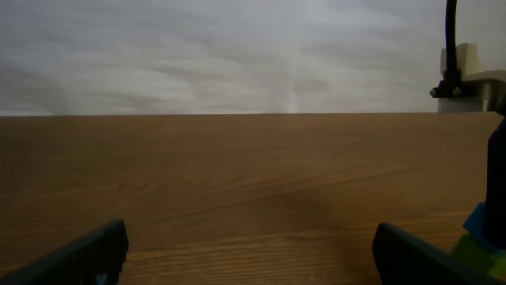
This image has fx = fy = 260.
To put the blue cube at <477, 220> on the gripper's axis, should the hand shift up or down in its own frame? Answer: Move the gripper down.
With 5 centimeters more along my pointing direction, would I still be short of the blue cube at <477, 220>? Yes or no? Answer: yes
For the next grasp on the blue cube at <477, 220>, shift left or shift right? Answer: Confirmed: right.
